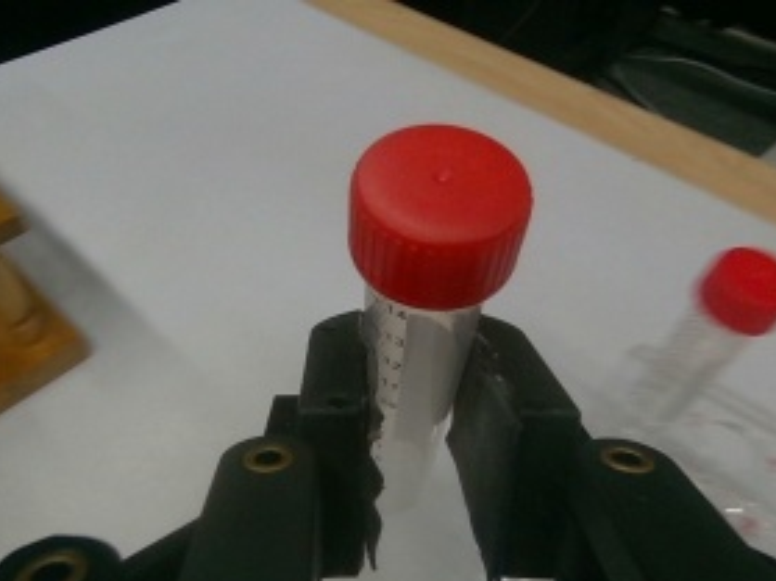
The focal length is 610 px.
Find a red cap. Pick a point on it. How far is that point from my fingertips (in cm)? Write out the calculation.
Where the fingertips would meet: pixel (400, 368), depth ≈ 11.2 cm
Red cap: pixel (440, 193), depth ≈ 5.7 cm
Forward = object depth - fingertip depth = 5.7 - 11.2 = -5.5 cm
Right of the fingertips ≈ -0.1 cm
Down from the fingertips ≈ -2.0 cm
Distance = √(forward² + right² + down²) = √((-5.5)² + (-0.1)² + (-2.0)²) = 5.9 cm
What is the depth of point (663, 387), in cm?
18.0
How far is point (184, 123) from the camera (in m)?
0.41
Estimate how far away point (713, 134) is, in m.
1.52
